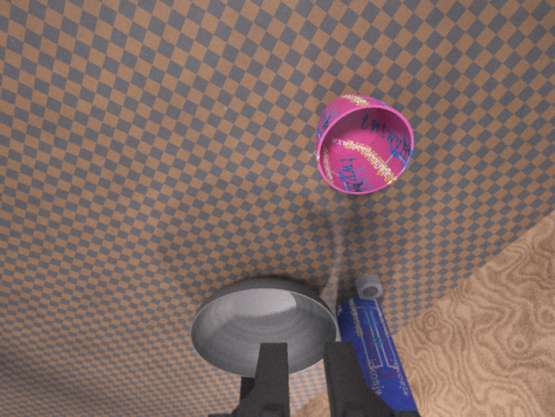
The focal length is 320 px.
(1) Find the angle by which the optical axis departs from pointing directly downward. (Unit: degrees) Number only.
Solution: 34
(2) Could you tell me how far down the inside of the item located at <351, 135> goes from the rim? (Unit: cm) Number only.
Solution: 4.9
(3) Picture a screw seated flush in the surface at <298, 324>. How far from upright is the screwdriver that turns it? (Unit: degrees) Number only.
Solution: 29
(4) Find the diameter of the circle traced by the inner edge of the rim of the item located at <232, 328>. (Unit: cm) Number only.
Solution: 15.1
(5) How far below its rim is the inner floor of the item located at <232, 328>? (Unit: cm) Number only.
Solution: 4.1
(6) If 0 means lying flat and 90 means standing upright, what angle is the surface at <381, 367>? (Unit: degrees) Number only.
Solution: 90
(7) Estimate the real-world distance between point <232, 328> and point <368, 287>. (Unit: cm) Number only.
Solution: 16.6
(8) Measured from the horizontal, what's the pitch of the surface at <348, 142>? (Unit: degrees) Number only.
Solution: 0
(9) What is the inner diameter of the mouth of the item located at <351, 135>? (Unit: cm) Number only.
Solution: 6.0
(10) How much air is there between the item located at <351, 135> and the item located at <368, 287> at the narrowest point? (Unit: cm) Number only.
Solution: 13.9
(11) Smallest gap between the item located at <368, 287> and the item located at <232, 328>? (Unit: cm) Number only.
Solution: 3.7
